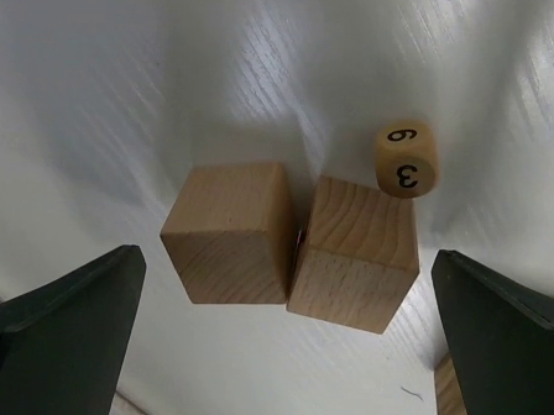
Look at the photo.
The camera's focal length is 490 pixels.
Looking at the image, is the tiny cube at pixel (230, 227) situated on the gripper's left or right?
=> Left.
